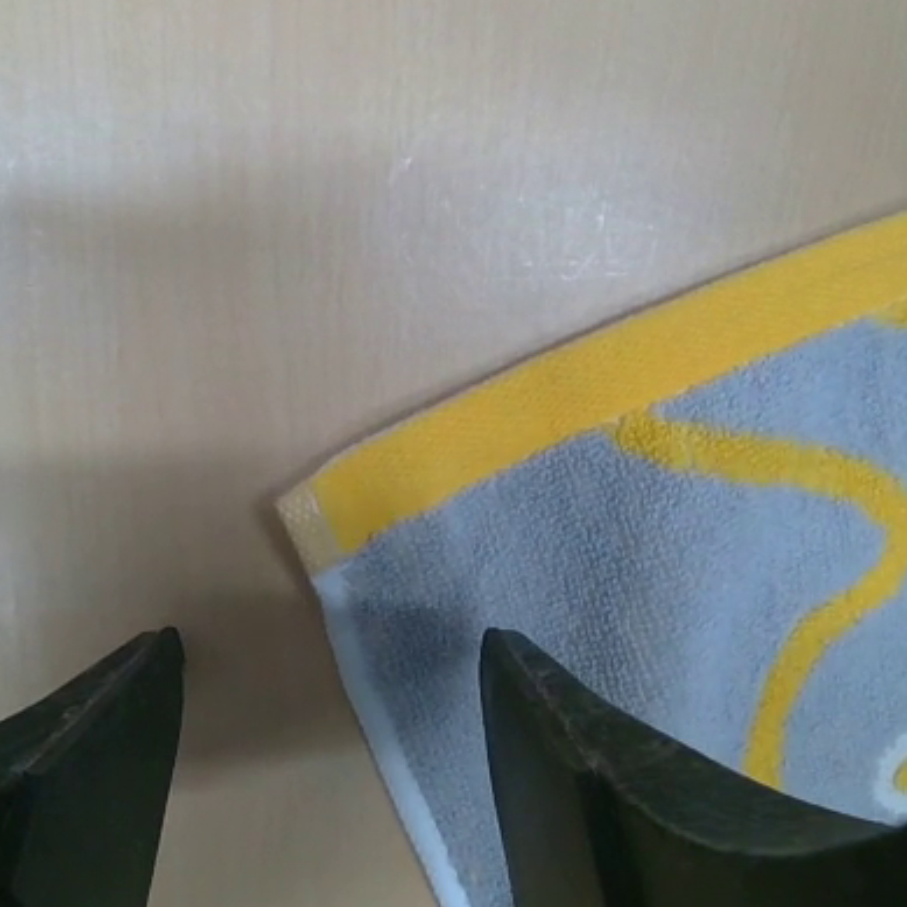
Projected onto the approach axis, the distance from the fingertips to the towel at pixel (791, 504) comes to 0.9 in.
Measured sideways from the fingers, the position of the towel at pixel (791, 504) is 3.2 in to the right.
